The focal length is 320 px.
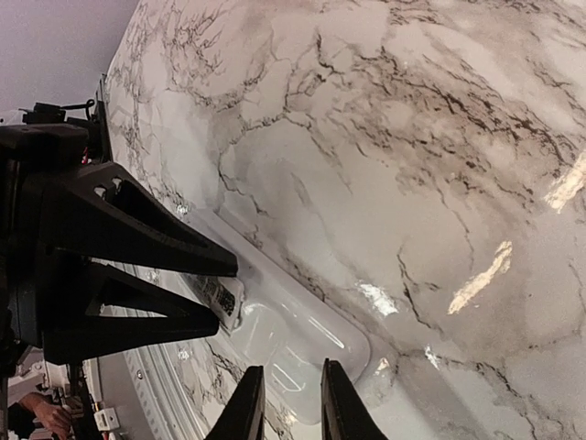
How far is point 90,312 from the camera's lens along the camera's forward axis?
10.9cm

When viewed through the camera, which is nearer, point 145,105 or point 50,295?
point 50,295

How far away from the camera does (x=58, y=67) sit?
49.7cm

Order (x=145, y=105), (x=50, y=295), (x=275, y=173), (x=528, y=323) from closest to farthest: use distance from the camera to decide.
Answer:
(x=528, y=323) → (x=50, y=295) → (x=275, y=173) → (x=145, y=105)

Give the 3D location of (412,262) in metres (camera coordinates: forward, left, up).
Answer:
(0.104, -0.045, -0.016)

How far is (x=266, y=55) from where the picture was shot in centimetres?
16.7

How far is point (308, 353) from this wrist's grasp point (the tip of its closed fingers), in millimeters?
27

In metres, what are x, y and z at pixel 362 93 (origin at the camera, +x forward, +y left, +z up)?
(0.122, -0.032, 0.052)

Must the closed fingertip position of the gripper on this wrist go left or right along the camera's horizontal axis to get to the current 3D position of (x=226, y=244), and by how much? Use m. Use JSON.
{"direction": "left", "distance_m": 0.033}

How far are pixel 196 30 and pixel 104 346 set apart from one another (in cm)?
25.5

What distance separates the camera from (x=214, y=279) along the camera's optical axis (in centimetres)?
14.6

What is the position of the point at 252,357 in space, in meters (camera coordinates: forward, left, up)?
(0.132, 0.015, -0.063)

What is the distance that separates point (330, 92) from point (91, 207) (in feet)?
0.357

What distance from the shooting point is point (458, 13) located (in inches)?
3.58

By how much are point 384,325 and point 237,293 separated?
0.064 metres

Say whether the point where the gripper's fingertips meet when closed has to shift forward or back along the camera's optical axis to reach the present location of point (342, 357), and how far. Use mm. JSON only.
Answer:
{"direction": "forward", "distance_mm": 19}

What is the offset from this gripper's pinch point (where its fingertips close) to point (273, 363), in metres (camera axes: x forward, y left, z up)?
(0.034, 0.008, -0.012)

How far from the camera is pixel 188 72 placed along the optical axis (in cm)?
23.9

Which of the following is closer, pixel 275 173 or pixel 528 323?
pixel 528 323

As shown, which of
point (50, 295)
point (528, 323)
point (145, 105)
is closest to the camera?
point (528, 323)

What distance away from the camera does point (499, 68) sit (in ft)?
0.269

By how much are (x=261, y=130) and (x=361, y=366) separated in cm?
12.5

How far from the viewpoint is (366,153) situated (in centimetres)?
12.0

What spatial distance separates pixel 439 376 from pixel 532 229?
0.058 metres

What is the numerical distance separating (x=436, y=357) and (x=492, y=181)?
0.203ft

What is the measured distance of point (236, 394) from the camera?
74 millimetres
